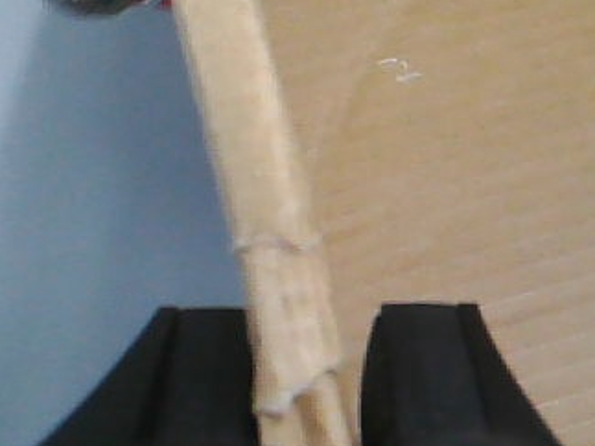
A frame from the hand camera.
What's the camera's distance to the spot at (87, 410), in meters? 0.095 m
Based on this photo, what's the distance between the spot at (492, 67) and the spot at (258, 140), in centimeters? 22.0 cm
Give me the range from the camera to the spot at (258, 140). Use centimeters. 10.4 cm
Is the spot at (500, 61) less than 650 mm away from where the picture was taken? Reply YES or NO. YES
